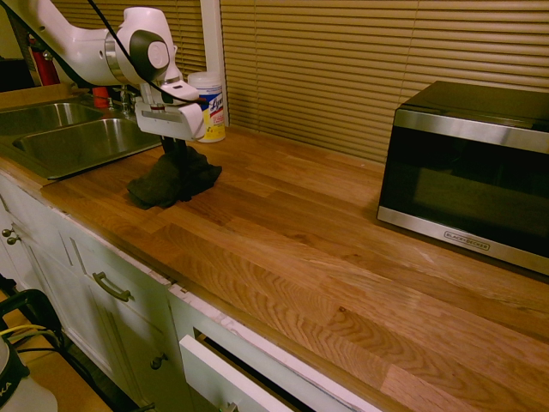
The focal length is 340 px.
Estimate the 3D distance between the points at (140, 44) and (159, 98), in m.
0.127
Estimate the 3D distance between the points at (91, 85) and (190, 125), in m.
0.190
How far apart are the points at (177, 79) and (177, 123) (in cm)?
8.9
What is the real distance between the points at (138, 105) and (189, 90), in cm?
16.1
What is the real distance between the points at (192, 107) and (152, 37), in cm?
14.5
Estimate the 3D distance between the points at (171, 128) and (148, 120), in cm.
8.1
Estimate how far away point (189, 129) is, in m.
0.698
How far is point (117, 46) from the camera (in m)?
0.567
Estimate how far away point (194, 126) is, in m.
0.693
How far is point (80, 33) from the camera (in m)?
0.586
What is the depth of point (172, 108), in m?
0.688
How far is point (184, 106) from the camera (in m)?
0.680
